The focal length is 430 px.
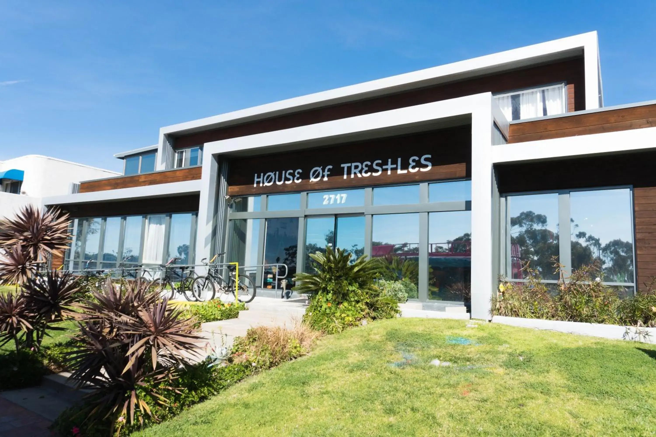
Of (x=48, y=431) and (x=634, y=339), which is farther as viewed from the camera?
(x=634, y=339)

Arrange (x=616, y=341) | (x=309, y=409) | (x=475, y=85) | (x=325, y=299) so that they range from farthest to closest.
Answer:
(x=475, y=85) > (x=325, y=299) > (x=616, y=341) > (x=309, y=409)

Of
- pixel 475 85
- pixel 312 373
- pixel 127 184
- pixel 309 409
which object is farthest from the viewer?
pixel 127 184

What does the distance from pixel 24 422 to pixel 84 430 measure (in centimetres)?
112

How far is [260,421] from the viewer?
456 centimetres

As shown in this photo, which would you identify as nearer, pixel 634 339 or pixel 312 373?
pixel 312 373

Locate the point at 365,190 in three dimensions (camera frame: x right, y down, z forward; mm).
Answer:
(1075, -815, 12523)

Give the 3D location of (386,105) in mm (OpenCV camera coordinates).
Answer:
(2071, -3961, 15172)

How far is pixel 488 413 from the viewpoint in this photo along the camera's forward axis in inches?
169

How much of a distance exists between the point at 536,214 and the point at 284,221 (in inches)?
295

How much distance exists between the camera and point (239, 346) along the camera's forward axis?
6590 mm

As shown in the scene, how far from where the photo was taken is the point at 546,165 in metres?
10.1

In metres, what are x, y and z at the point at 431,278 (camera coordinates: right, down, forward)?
(2.65, 1.54, 11.06)

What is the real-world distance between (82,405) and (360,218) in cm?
870

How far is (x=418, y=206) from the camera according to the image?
1140cm

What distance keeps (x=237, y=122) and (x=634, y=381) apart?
55.4 feet

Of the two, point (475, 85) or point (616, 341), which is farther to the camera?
point (475, 85)

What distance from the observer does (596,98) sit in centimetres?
1130

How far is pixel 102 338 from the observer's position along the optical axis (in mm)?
4883

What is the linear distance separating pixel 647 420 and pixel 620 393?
0.67m

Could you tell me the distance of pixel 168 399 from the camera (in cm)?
489

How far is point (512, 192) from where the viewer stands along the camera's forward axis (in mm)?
10531

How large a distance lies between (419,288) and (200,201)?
8.11 meters
